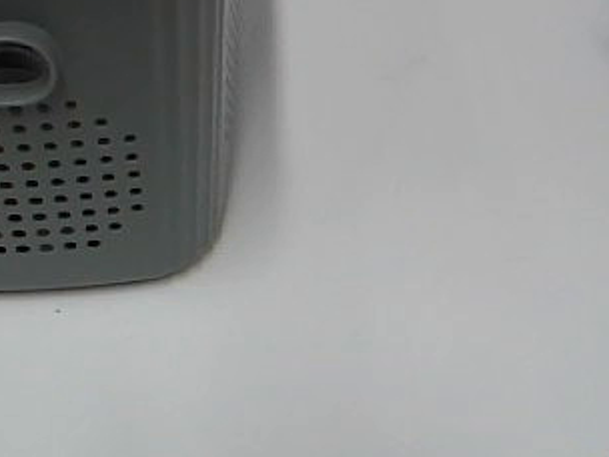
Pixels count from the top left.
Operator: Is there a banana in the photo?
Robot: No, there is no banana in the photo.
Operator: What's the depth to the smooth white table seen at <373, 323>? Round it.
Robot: about 42 centimeters
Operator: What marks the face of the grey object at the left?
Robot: Rows of small dark holes
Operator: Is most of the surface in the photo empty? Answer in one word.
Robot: Yes
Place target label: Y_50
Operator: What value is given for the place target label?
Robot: Y_50
